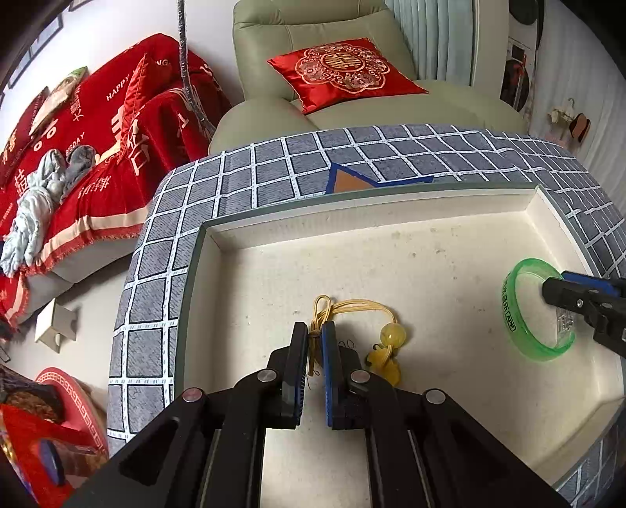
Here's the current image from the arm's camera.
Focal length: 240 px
Operator: Give me the depth of the spot at pixel (264, 220). Roughly is fine.
Robot: 16 centimetres.
Operator: Give me the depth of the spot at pixel (363, 112). Roughly is fine.
Robot: 52 centimetres.
Operator: Give me the depth of the spot at pixel (118, 177). Roughly is fine.
Robot: 55 centimetres.
Operator: Give me the depth of the spot at pixel (220, 217). Roughly is fine.
Robot: 15 centimetres.
Operator: Give me the depth of the spot at pixel (132, 343). Roughly is fine.
Robot: 14 centimetres.
Operator: Give me the depth of the spot at pixel (477, 122). Roughly is fine.
Robot: 47 centimetres.
Operator: If I'm looking through this camera, how far away is the spot at pixel (280, 196)? Roughly is fine.
Robot: 21 centimetres.
Operator: How long would a straight line from the spot at pixel (280, 196) to the spot at pixel (118, 177) be? Roughly is fine.
Robot: 74 centimetres.
